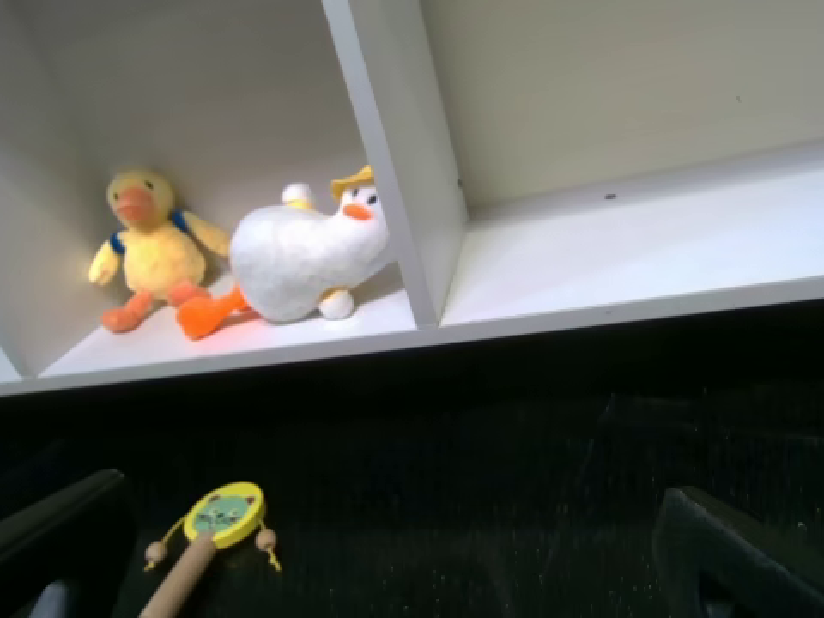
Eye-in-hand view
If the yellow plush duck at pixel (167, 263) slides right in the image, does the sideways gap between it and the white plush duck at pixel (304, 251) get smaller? Yes.
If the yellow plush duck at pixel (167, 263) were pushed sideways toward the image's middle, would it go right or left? Right.
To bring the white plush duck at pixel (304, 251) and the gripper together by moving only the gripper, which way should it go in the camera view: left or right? Left.
